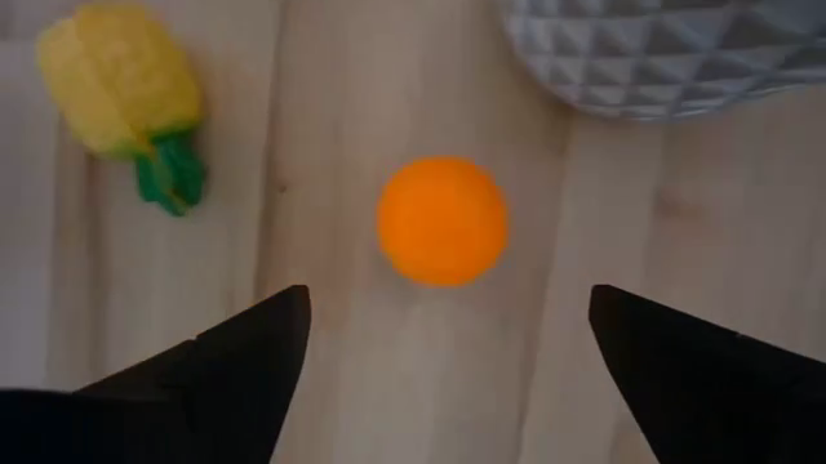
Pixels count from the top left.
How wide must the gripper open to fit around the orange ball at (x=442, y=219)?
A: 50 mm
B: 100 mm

A

